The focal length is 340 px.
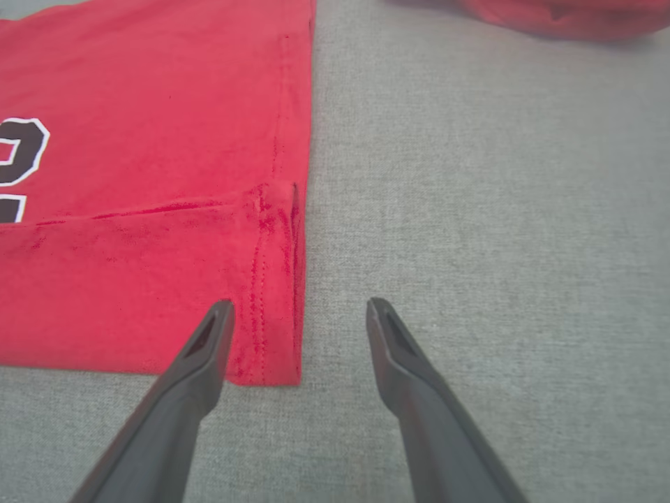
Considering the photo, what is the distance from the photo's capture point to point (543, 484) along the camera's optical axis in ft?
0.344

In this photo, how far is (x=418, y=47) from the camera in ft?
0.616

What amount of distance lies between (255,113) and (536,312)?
146 mm

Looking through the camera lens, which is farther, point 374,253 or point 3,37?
point 3,37

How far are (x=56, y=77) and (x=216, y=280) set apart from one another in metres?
0.185

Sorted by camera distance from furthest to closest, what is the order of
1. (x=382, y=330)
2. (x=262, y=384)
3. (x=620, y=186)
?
(x=620, y=186) → (x=262, y=384) → (x=382, y=330)

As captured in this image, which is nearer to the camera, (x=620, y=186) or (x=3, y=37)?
(x=620, y=186)

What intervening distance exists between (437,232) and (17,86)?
257mm

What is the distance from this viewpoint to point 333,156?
0.155 metres

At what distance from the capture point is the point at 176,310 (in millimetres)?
125

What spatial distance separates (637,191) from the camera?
0.478 ft

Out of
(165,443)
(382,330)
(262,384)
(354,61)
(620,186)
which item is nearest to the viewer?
(165,443)

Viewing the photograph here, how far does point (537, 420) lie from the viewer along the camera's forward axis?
0.370ft

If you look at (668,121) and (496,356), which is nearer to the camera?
(496,356)

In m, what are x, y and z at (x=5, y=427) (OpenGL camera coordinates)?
(-0.128, -0.068, -0.112)

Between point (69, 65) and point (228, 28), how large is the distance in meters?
0.102

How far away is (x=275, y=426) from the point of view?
0.112 meters

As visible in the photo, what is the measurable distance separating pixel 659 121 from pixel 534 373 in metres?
0.125

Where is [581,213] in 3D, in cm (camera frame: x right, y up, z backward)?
(9.3, 1.4, -14.2)

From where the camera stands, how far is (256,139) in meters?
0.160

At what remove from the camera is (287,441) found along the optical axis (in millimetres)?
110

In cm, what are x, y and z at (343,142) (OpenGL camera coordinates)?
(0.3, 4.8, -15.9)

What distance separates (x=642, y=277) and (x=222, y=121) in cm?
18.3
